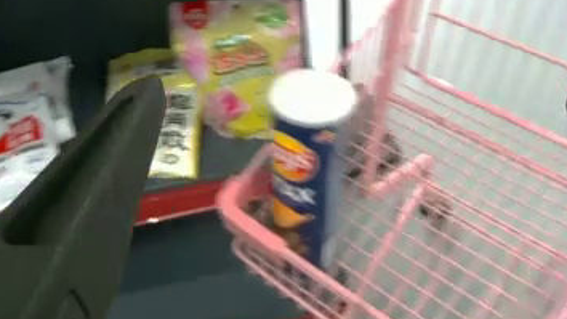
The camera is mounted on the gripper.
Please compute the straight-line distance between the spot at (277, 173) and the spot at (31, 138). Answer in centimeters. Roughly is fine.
49 centimetres
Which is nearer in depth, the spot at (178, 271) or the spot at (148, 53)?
the spot at (148, 53)
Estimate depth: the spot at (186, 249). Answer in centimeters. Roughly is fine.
114 centimetres
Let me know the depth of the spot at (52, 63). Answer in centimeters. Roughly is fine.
89 centimetres
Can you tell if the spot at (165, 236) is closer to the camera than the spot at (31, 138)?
no
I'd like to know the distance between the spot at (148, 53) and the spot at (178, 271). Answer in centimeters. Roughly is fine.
46 centimetres
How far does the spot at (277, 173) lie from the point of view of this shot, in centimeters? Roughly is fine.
43 centimetres
